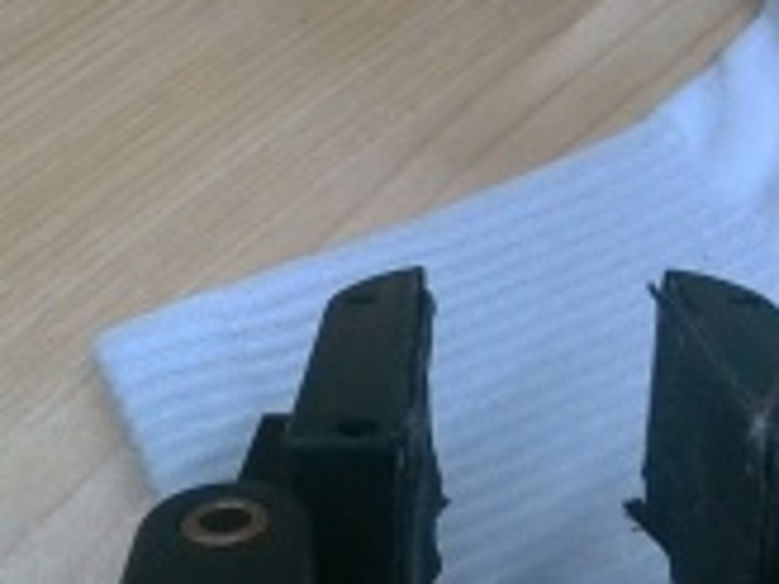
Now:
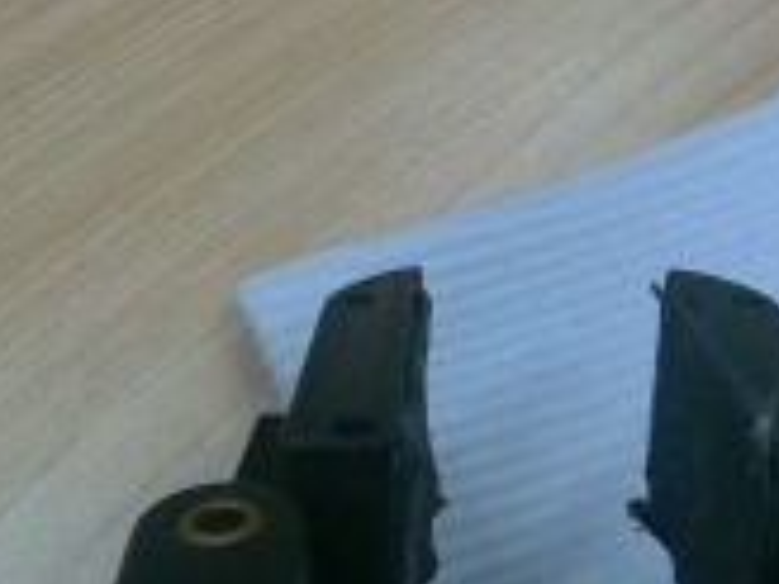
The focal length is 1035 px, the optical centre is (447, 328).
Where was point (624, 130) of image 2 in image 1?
[497, 158]
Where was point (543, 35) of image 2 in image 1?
[416, 64]
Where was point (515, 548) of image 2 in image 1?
out of view
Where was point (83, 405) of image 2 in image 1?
out of view
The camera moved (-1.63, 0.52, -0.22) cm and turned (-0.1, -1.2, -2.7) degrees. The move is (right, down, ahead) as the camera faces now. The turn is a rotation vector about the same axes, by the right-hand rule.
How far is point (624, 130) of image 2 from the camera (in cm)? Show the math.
Same point in image 1: (497, 158)
Lens distortion: small
Without the rotation = (497, 158) rotated by (0.1, 1.2, 2.7) degrees = (527, 159)
Shift in x = 527 − 624 = -97 px
Pixels from centre = 527 − 447 = 80 px
Depth = (focal length × move right − pixels from centre × move ahead) / shift = (1035 × (-1.63) − 80 × (-0.22)) / (-97) = (-1687.05 − (-17.6)) / (-97) = -1669.45 / (-97) = 17.2 cm
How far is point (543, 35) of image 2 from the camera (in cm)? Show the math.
Same point in image 1: (416, 64)
Lens distortion: small
Without the rotation = (416, 64) rotated by (0.1, 1.2, 2.7) degrees = (450, 61)
Shift in x = 450 − 543 = -93 px
Pixels from centre = 450 − 447 = 3 px
Depth = (focal length × move right − pixels from centre × move ahead) / shift = (1035 × (-1.63) − 3 × (-0.22)) / (-93) = (-1687.05 − (-0.66)) / (-93) = -1686.39 / (-93) = 18.1 cm
